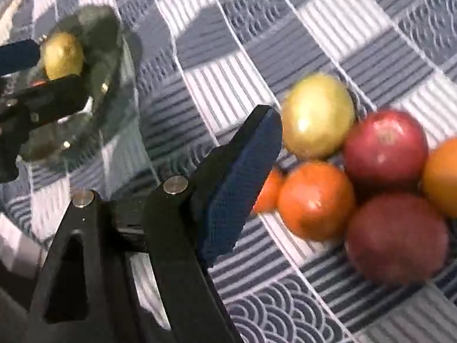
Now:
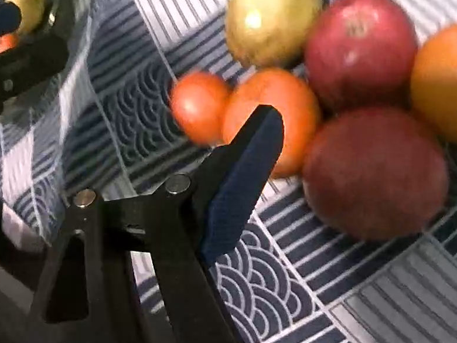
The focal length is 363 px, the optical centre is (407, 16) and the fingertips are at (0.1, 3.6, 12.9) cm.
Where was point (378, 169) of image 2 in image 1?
[400, 233]
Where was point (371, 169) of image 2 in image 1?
[395, 232]
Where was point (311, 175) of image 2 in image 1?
[352, 238]
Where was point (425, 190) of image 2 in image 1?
[433, 249]
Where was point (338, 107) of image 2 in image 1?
[371, 193]
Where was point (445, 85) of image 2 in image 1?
[448, 177]
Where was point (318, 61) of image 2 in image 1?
[357, 160]
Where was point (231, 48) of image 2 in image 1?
[287, 145]
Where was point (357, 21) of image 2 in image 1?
[386, 133]
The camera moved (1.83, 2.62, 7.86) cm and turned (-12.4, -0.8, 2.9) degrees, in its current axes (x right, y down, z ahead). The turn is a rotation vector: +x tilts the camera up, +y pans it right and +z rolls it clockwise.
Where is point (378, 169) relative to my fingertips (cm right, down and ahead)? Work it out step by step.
In image 1: (400, 233)
Lens distortion: too large to triangulate
Depth by eye ≈ 14.2 cm
Right of the camera ≈ -1.2 cm
Down from the camera ≈ 6.4 cm
Offset = (right, down, depth) - fingertips = (-1.2, 6.4, 14.2) - (0.1, 3.6, 12.9) = (-1.3, 2.8, 1.3) cm
Is that point where the fingertips would close? no
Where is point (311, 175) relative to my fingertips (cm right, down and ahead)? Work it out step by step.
In image 1: (352, 238)
Lens distortion: large, but it mostly cancels out here
Without the rotation = (352, 238) rotated by (12.4, 0.8, -2.9) degrees = (371, 143)
Parallax in x = 371 - 311 = 60 px
Pixels from centre = 371 - 407 = -36 px
Depth = (focal length × move right - pixels from centre × move ahead) / parallax = (363 × 1.83 - (-36) × 7.86) / 60 = (664.29 - (-282.96)) / 60 = 947.25 / 60 = 15.8 cm
Right of the camera ≈ -4.6 cm
Down from the camera ≈ 7.6 cm
Offset = (right, down, depth) - fingertips = (-4.6, 7.6, 15.8) - (0.1, 3.6, 12.9) = (-4.7, 4.0, 2.9) cm
Is that point where the fingertips would close? no
